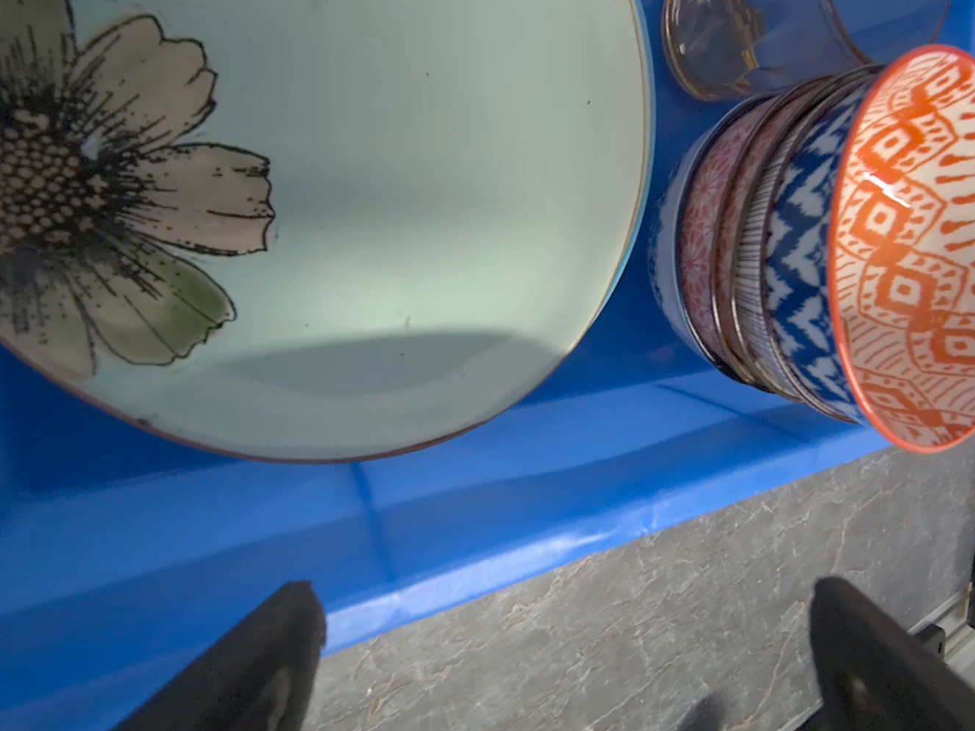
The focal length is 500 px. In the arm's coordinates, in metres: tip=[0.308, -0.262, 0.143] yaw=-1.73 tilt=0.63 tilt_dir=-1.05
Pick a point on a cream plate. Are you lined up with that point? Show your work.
Cream plate: at (255, 146)
Spot straight below the gripper: (477, 530)
Error right in the picture ≈ -0.046 m
Error up in the picture ≈ 0.095 m
Picture right, in the arm's axes = (cos(yaw), sin(yaw)) = (cos(-1.73), sin(-1.73)) = (-0.159, -0.987)
Picture up, in the arm's axes = (-sin(yaw), cos(yaw)) = (0.987, -0.159)
Move = error right × picture right + error up × picture up = -0.046 × (-0.159, -0.987) + 0.095 × (0.987, -0.159) = (0.101, 0.030) m
Target = tip + move = (0.308, -0.262) + (0.101, 0.030) = (0.409, -0.232) m
Length of the move = √(0.101² + 0.030²) = 0.105 m
Lined up (within 0.02 m)? 0.105 ≥ 0.02, so no
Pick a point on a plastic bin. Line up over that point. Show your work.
Plastic bin: at (59, 549)
Spot straight below the gripper: (477, 530)
Error right in the picture ≈ -0.093 m
Error up in the picture ≈ -0.004 m
Picture right, in the arm's axes = (cos(yaw), sin(yaw)) = (cos(-1.73), sin(-1.73)) = (-0.159, -0.987)
Picture up, in the arm's axes = (-sin(yaw), cos(yaw)) = (0.987, -0.159)
Move = error right × picture right + error up × picture up = -0.093 × (-0.159, -0.987) + (-0.004) × (0.987, -0.159) = (0.011, 0.092) m
Target = tip + move = (0.308, -0.262) + (0.011, 0.092) = (0.319, -0.170) m
Length of the move = √(0.011² + 0.092²) = 0.093 m
Already lined up (within 0.02 m)? 0.093 ≥ 0.02, so no
